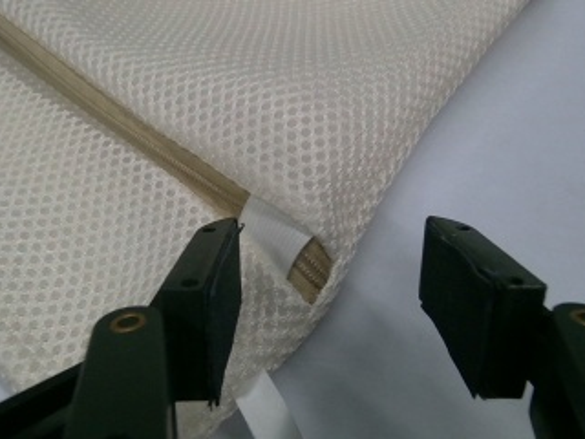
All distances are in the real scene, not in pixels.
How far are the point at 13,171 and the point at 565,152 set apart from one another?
23.1 centimetres

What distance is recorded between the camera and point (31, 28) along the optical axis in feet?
0.571

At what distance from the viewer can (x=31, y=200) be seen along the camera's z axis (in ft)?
0.492

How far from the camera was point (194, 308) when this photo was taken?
0.068 m

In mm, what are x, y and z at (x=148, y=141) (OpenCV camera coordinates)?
(-59, -32, 164)

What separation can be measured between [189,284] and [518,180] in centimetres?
14.7

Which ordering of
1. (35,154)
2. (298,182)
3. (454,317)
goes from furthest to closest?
(35,154) → (298,182) → (454,317)

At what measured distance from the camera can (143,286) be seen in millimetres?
133

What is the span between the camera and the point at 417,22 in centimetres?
17.5

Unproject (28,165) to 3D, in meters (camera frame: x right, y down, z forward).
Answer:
(-0.108, -0.022, 0.162)

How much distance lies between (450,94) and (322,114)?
7.6 cm

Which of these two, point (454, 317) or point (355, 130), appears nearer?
point (454, 317)

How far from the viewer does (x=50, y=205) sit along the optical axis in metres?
0.149

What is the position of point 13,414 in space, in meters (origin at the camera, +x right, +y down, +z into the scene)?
(-0.043, 0.030, 0.061)

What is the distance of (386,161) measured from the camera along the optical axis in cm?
13.8

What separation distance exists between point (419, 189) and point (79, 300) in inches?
5.18

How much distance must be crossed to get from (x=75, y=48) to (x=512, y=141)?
0.191 m

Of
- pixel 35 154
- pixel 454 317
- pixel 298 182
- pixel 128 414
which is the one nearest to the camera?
pixel 128 414

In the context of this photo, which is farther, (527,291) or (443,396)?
(443,396)

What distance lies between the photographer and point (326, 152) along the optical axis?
120 millimetres

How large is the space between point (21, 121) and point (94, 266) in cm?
8.3

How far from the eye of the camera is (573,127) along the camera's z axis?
175mm
